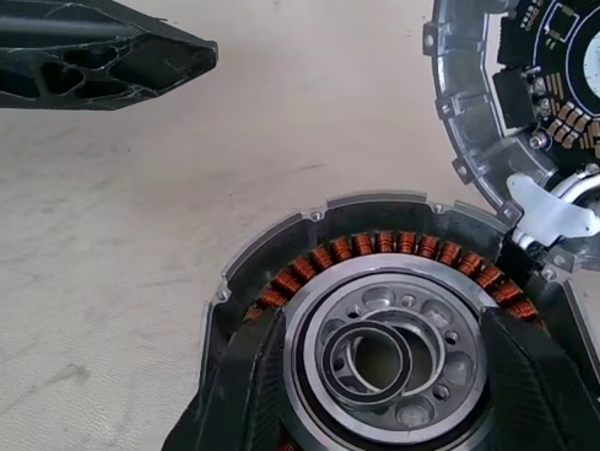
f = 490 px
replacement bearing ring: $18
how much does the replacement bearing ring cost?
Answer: it costs $18.
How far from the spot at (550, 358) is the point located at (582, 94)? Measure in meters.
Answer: 0.055
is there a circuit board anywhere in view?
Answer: yes, there's a dark one in the upper right corner.
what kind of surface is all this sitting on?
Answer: a plain, light beige tabletop with some scuffs
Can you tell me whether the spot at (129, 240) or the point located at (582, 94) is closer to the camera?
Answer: point located at (582, 94)
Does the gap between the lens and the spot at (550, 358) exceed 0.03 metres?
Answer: yep
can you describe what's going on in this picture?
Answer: an opened-up motor sits on a light, scuffed surface, with a ring of copper coils around a metal center and a loose-looking ring near the middle. another housing part with a dark circuit board is at the upper right, and a black pointed piece pokes in from the upper left. dark gripper fingers reach in from the bottom.
